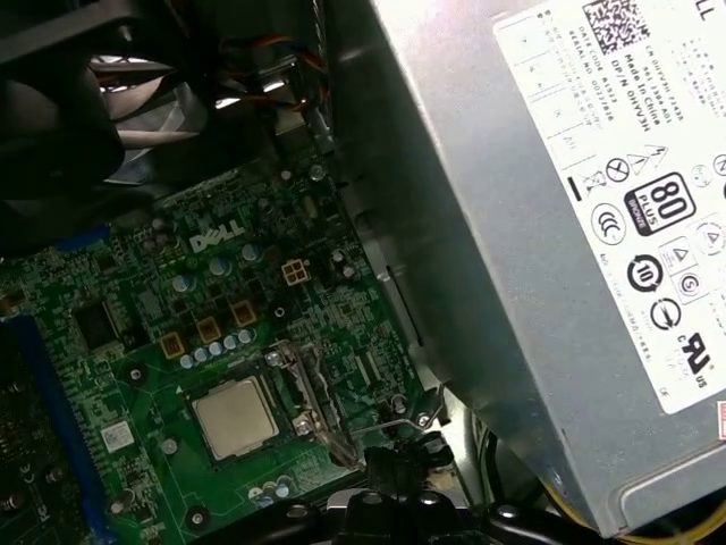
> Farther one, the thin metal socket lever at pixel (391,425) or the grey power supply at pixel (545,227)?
the thin metal socket lever
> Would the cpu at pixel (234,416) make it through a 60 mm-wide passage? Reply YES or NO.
YES
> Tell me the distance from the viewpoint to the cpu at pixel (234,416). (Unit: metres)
It's 0.210 m away.
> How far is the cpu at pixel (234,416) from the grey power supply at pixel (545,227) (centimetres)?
About 17.6 cm apart.
